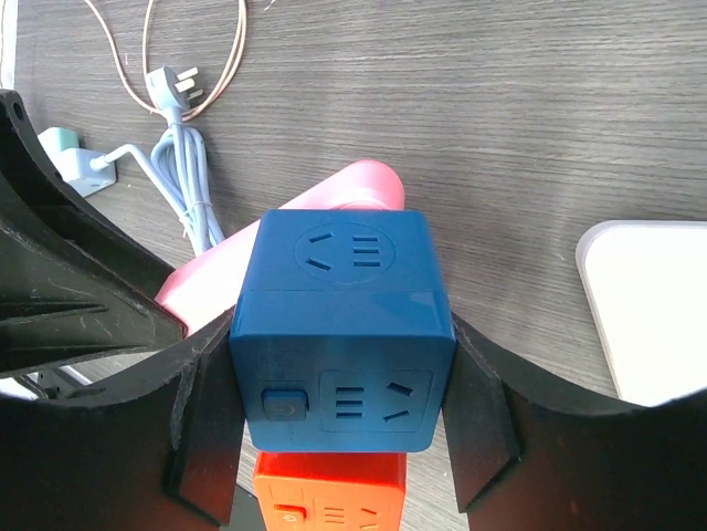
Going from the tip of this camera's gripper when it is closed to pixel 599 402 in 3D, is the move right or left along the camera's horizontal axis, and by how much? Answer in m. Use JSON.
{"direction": "right", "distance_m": 0.042}

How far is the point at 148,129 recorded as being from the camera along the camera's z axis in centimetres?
39.2

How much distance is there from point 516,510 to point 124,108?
1.512ft

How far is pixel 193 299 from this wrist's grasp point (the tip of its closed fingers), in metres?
0.081

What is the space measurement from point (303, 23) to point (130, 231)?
253 millimetres

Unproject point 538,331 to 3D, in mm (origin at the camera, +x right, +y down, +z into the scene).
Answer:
(96, 35, 225)

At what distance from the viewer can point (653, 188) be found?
0.197 metres

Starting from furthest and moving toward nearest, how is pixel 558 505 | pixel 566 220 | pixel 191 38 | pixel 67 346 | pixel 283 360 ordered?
pixel 191 38, pixel 566 220, pixel 67 346, pixel 283 360, pixel 558 505

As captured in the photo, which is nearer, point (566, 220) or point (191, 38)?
point (566, 220)

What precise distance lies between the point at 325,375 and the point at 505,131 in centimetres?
17.7

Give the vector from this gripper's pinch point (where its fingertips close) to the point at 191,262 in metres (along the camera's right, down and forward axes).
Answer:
(-0.074, -0.019, 0.053)

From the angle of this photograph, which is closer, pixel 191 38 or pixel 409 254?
pixel 409 254

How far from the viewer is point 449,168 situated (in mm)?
247

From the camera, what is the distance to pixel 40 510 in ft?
0.166

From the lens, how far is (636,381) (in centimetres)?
16.7

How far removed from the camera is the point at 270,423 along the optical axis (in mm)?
125

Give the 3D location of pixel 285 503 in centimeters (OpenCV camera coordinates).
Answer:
(-2.7, 9.3, 16.7)

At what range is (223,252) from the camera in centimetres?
18.5

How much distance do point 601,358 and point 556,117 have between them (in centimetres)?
12.2

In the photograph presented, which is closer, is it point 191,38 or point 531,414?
point 531,414

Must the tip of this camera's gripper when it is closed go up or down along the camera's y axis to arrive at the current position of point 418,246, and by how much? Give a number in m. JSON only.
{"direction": "up", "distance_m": 0.024}

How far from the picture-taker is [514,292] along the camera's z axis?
23.1 cm

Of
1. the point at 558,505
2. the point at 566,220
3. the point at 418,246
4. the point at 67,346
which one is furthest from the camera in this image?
the point at 566,220

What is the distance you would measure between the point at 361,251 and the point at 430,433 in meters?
0.057

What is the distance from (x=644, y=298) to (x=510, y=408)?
12.0 centimetres

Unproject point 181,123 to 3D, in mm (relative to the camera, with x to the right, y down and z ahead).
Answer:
(-138, -112, 342)

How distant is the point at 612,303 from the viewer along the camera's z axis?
0.546ft
